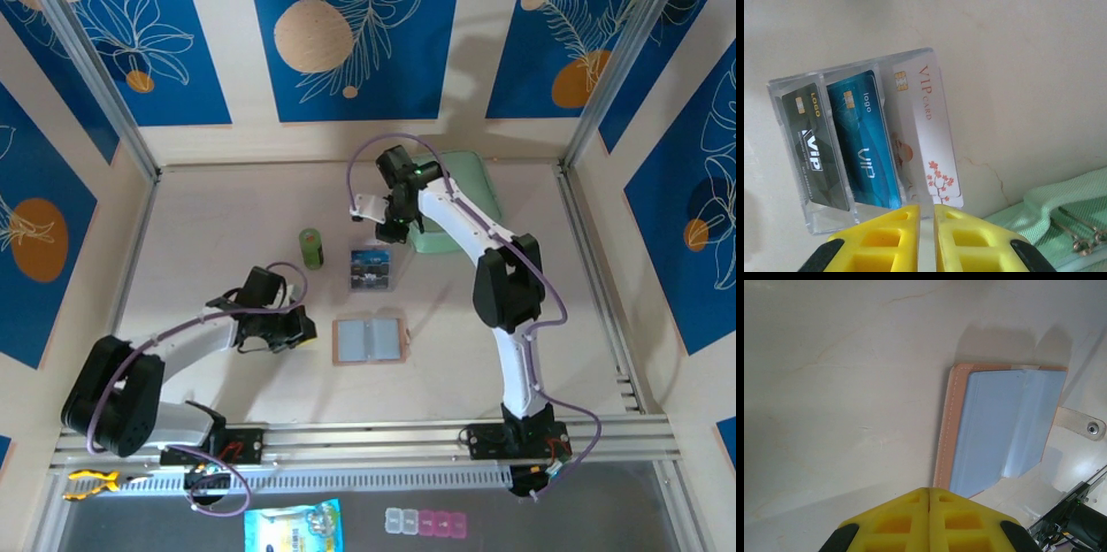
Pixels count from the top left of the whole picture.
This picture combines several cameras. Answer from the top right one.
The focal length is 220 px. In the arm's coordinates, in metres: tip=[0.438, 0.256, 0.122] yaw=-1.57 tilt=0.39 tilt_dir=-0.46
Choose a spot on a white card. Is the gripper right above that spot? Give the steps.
White card: pixel (934, 141)
Going straight down, the gripper lands at: (912, 177)
Offset right in the picture ≈ 0.012 m
Offset up in the picture ≈ 0.024 m
Picture right, in the arm's axes = (cos(yaw), sin(yaw)) = (cos(-1.57), sin(-1.57)) = (0.001, -1.000)
Picture up, in the arm's axes = (-sin(yaw), cos(yaw)) = (1.000, 0.001)
Move = offset right × picture right + offset up × picture up = 0.012 × (0.001, -1.000) + 0.024 × (1.000, 0.001) = (0.024, -0.012) m
Target = tip + move = (0.438, 0.256) + (0.024, -0.012) = (0.462, 0.244) m
Distance to move = √(0.024² + (-0.012)²) = 0.027 m
Lined up (within 0.02 m)? 0.027 ≥ 0.02, so no
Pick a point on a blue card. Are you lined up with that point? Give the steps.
Blue card: pixel (866, 147)
Going straight down, the gripper lands at: (912, 177)
Offset right in the picture ≈ -0.030 m
Offset up in the picture ≈ 0.019 m
Picture right, in the arm's axes = (cos(yaw), sin(yaw)) = (cos(-1.57), sin(-1.57)) = (0.001, -1.000)
Picture up, in the arm's axes = (-sin(yaw), cos(yaw)) = (1.000, 0.001)
Move = offset right × picture right + offset up × picture up = -0.030 × (0.001, -1.000) + 0.019 × (1.000, 0.001) = (0.019, 0.030) m
Target = tip + move = (0.438, 0.256) + (0.019, 0.030) = (0.457, 0.286) m
Distance to move = √(0.019² + 0.030²) = 0.036 m
Lined up (within 0.02 m)? 0.036 ≥ 0.02, so no
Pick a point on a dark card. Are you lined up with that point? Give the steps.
Dark card: pixel (809, 153)
Going straight down, the gripper lands at: (912, 177)
Offset right in the picture ≈ -0.071 m
Offset up in the picture ≈ 0.013 m
Picture right, in the arm's axes = (cos(yaw), sin(yaw)) = (cos(-1.57), sin(-1.57)) = (0.001, -1.000)
Picture up, in the arm's axes = (-sin(yaw), cos(yaw)) = (1.000, 0.001)
Move = offset right × picture right + offset up × picture up = -0.071 × (0.001, -1.000) + 0.013 × (1.000, 0.001) = (0.013, 0.071) m
Target = tip + move = (0.438, 0.256) + (0.013, 0.071) = (0.451, 0.327) m
Distance to move = √(0.013² + 0.071²) = 0.072 m
Lined up (within 0.02 m)? 0.072 ≥ 0.02, so no
